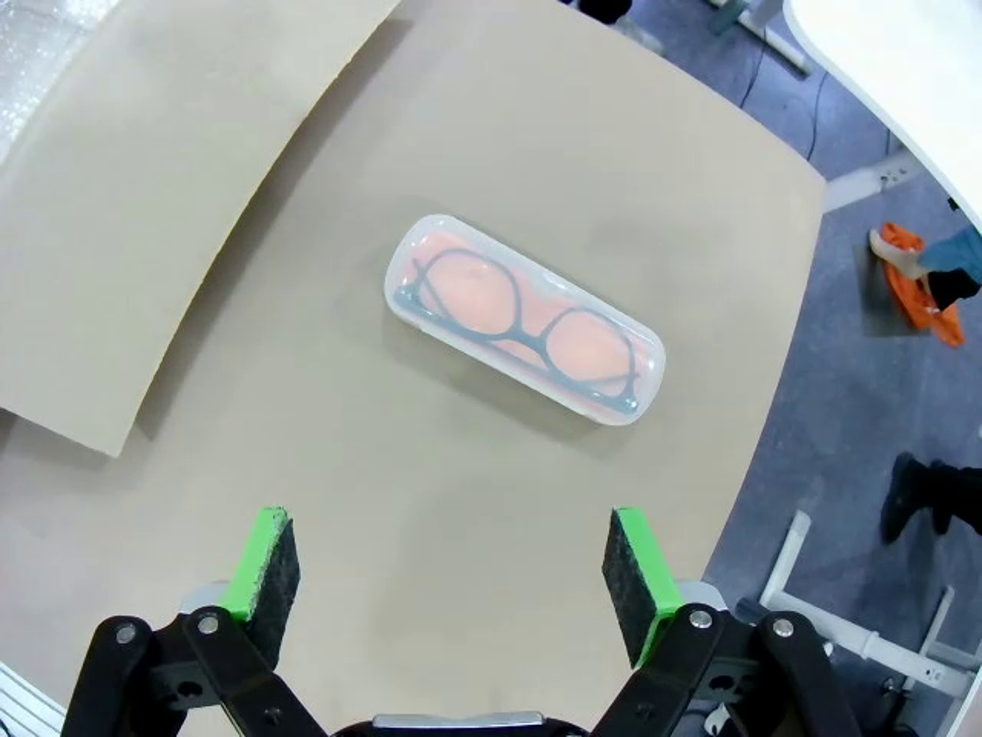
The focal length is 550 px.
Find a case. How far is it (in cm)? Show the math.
Location: (522, 318)
Edge pixels: (396, 252), (657, 391)
Apparent size = √((657 − 396)² + (391 − 252)²) = 296 px
Actual size ≈ 16.1 cm
Depth = focal length × actual size ÷ apparent size = 550 × 16.1 ÷ 296 = 29.9 cm
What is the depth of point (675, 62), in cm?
137.2
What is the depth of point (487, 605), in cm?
30.9
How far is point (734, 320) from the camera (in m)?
0.349
